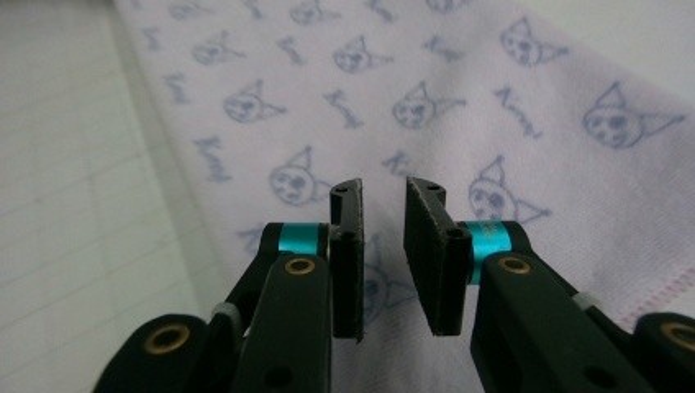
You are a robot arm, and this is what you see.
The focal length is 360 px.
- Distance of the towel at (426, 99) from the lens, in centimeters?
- 17.7 cm
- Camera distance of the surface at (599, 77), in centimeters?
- 17.0 cm
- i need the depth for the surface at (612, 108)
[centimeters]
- 15.8 cm
